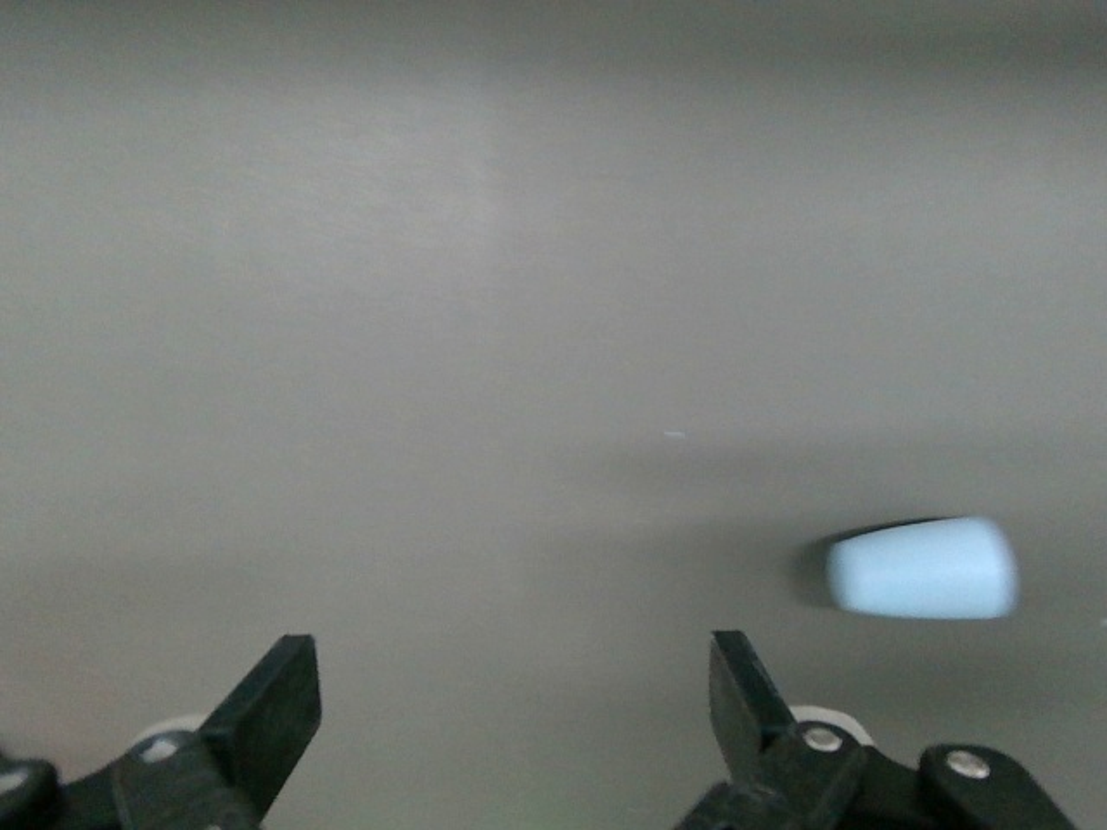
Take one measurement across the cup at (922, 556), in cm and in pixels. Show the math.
True size ≈ 7.5 cm
Edge pixels: (922, 523), (922, 618)
Apparent size = 618 - 523 = 95 px
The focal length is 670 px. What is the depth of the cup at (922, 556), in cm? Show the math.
Depth = focal length * true size / apparent size = 670 * 7.5 / 95 = 52.9 cm
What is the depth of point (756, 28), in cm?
48.7
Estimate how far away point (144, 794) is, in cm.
9.6
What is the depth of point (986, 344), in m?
0.528
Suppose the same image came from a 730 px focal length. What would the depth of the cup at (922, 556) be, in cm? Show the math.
Depth = focal length * true size / apparent size = 730 * 7.5 / 95 = 57.6 cm
